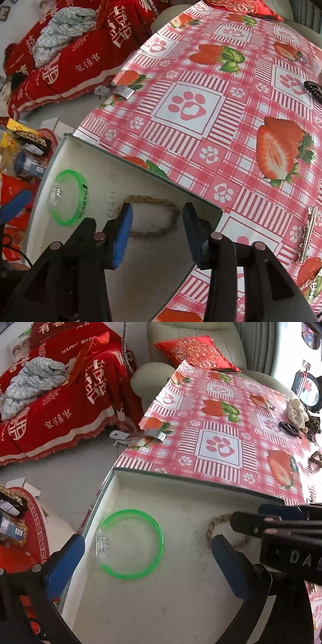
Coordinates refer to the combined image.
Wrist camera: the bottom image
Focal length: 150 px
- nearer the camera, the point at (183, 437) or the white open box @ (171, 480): the white open box @ (171, 480)
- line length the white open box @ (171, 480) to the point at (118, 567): 4.3 in
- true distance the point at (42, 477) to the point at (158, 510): 45.5 in
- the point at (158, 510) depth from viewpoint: 6.7 in
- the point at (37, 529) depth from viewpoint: 14.4 in
